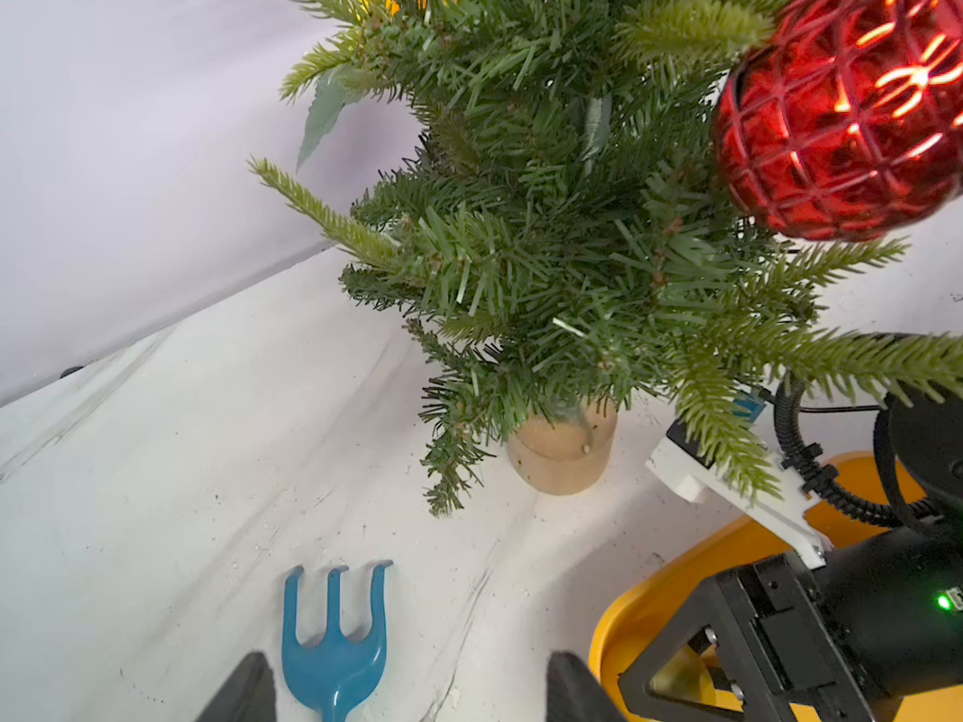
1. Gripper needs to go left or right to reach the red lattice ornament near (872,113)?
The answer is right.
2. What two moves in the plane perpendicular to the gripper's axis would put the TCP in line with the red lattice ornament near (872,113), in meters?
The gripper should go 0.10 meters right and 0.08 meters up.
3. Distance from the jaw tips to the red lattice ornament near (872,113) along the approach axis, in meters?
Estimated 0.07 meters.
